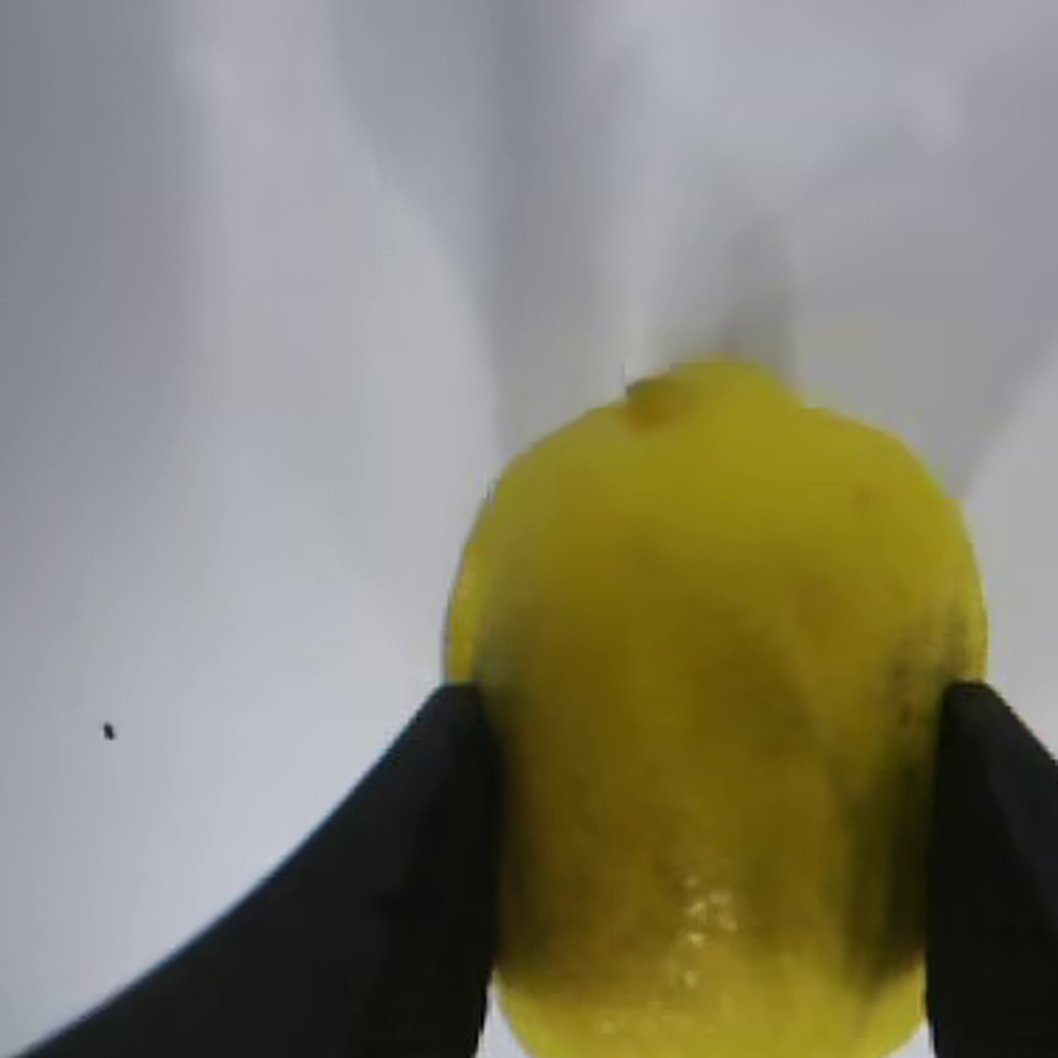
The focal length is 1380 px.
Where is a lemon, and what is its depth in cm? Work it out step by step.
Location: (710, 626)
Opposite edges: (507, 781), (935, 713)
Span in the image = √((935 − 507)² + (781 − 713)²) = 433 px
Physical span ≈ 3.5 cm
Distance from the camera = focal length × physical span ÷ span in the image = 1380 × 3.5 ÷ 433 = 11.2 cm
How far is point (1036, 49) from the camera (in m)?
0.126
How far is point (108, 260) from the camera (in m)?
0.144
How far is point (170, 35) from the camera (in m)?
0.134
